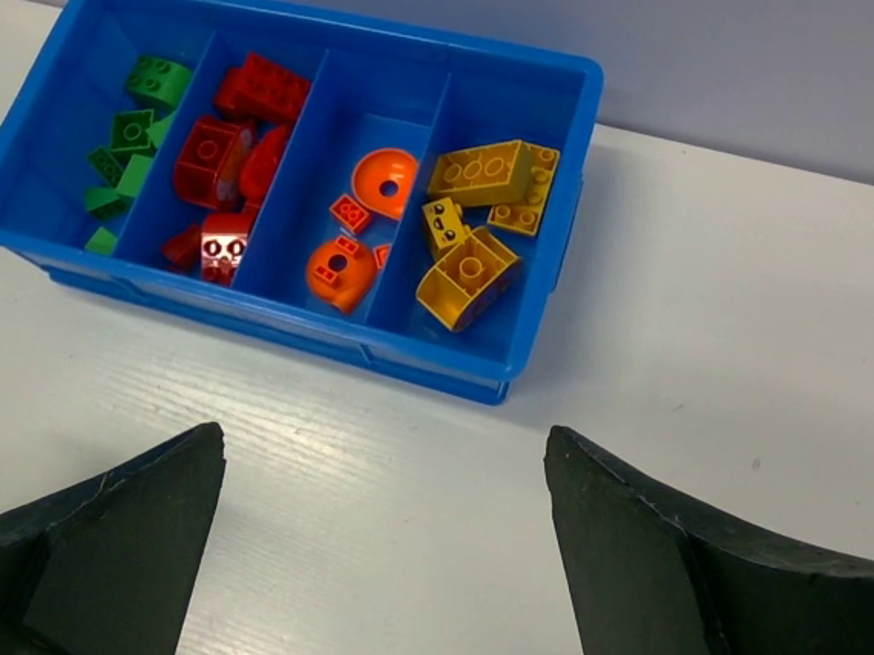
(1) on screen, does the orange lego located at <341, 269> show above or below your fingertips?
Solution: Above
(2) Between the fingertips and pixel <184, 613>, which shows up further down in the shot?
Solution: Pixel <184, 613>
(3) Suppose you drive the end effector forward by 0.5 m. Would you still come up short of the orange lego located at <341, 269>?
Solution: No
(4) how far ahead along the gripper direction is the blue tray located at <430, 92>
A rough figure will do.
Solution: 0.31 m
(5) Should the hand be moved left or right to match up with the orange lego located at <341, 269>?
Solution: Left
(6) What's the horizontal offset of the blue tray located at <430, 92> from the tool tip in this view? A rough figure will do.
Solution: Right 0.02 m
